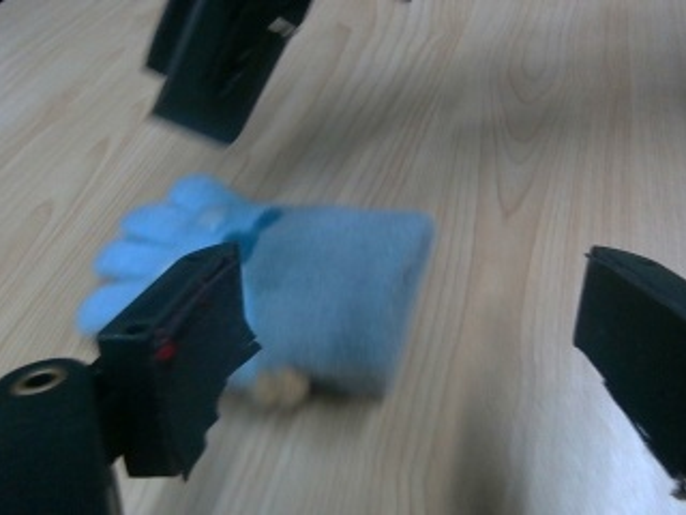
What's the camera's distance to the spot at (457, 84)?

24.5 centimetres

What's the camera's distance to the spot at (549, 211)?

18.2 centimetres

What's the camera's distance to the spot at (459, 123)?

22.5 centimetres

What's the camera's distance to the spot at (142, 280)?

18.1 centimetres

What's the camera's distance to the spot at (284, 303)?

15.6 centimetres

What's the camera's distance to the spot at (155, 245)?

18.7 centimetres

